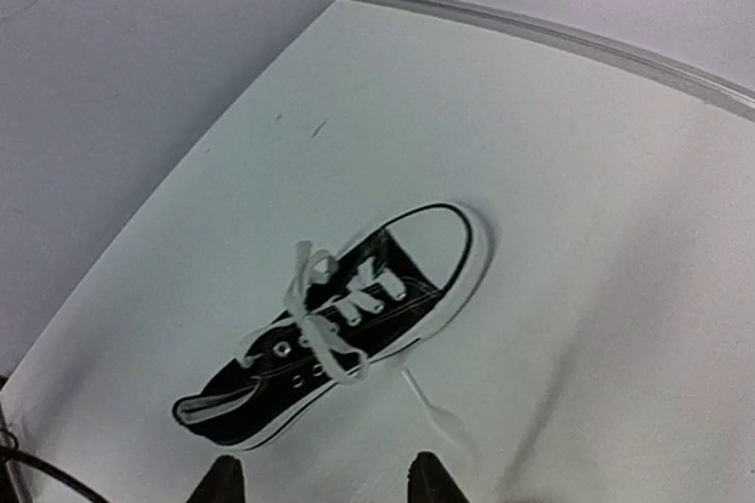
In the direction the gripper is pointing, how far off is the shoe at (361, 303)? approx. 8 inches
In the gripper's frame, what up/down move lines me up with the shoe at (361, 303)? down by 4 inches
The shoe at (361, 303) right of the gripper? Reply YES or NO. YES
